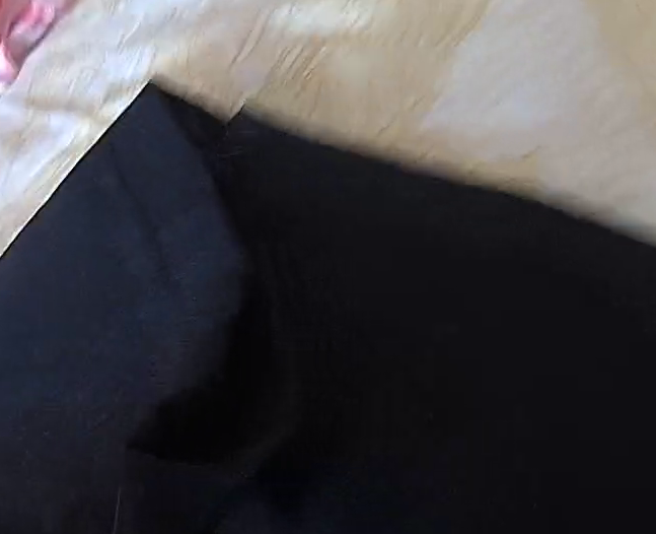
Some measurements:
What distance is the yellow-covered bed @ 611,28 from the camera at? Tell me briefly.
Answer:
I'd estimate 139 mm.
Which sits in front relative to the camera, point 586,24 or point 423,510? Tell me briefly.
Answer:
Point 423,510 is closest.
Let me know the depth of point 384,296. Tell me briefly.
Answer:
Somewhere near 130 mm.
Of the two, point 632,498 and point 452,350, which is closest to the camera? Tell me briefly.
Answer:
Pretty sure it's point 632,498.
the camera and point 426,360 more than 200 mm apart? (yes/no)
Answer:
No
